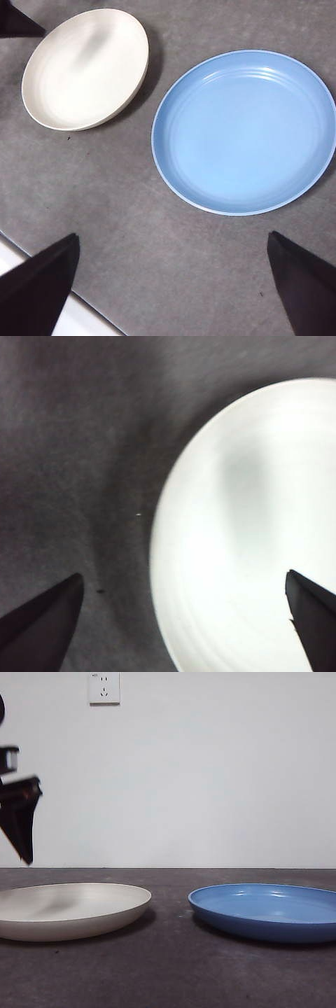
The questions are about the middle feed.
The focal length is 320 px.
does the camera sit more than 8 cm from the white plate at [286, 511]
Yes
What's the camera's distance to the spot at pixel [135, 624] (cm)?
18.3 cm
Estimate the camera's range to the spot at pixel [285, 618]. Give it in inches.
7.5 in
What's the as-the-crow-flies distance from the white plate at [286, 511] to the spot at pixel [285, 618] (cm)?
6.5 cm
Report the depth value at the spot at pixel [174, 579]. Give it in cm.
17.0 cm
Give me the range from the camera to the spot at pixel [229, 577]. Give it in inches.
7.4 in
